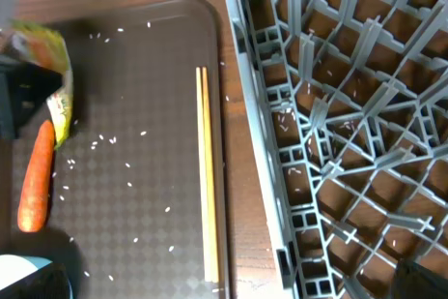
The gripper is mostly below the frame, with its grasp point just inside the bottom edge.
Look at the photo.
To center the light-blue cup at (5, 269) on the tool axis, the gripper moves 10 in left and 7 in down.
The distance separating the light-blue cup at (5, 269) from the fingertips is 14 in.
